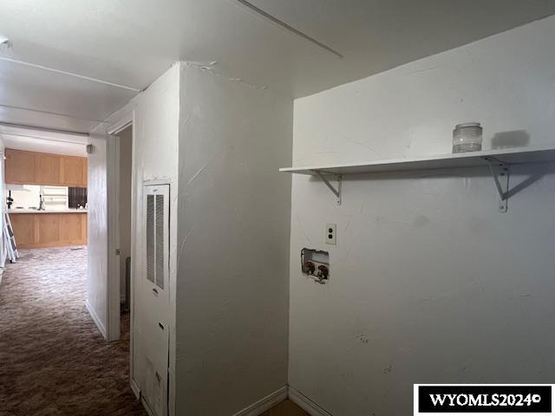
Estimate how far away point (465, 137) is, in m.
1.22
